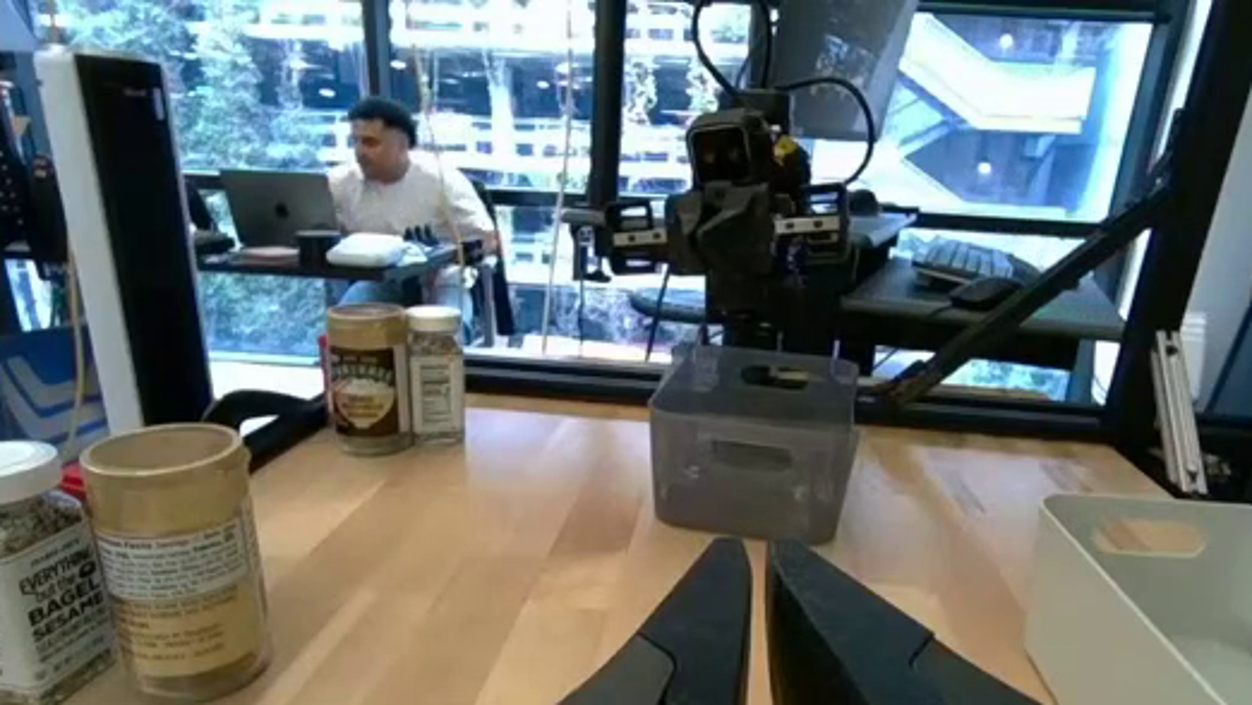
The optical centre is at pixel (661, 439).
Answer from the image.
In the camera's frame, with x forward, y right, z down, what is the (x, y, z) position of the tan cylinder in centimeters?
[31.4, -19.7, 4.8]

